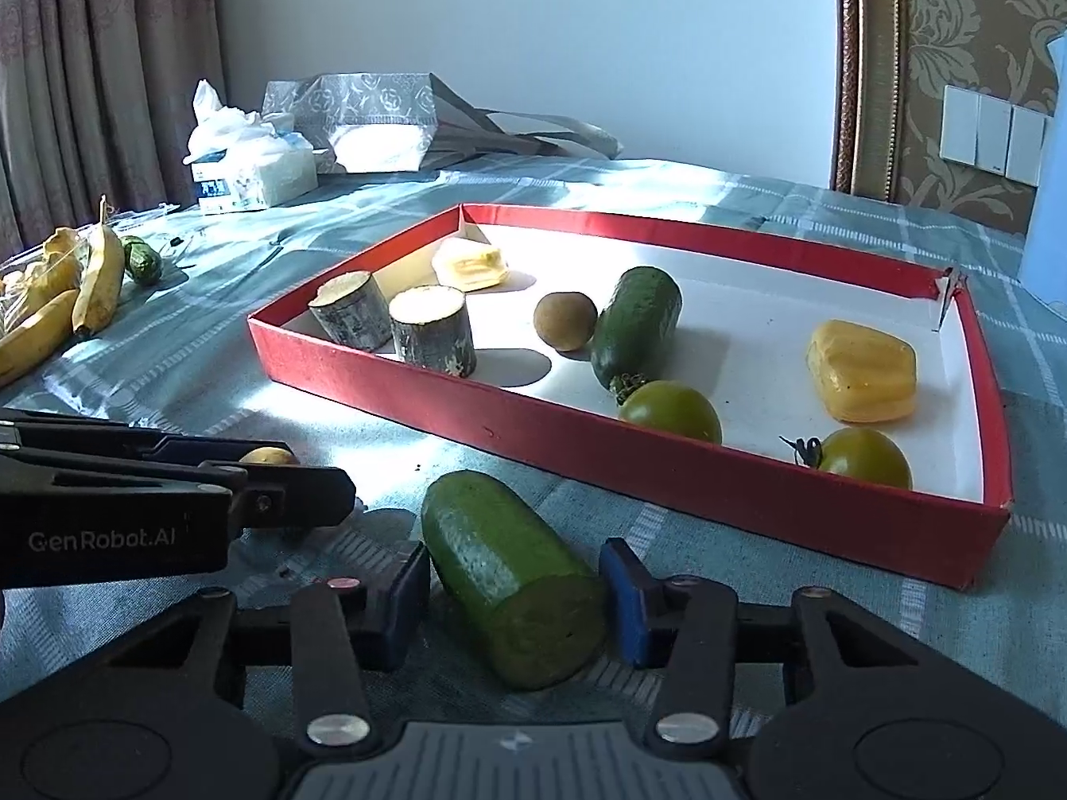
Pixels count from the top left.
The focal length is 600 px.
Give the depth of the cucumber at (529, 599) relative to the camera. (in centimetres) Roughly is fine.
Around 11 centimetres
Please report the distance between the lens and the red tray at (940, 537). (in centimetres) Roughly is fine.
Around 14 centimetres
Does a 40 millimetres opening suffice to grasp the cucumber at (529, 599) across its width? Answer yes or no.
Yes
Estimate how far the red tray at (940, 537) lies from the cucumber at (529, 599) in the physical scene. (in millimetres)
Around 120 millimetres
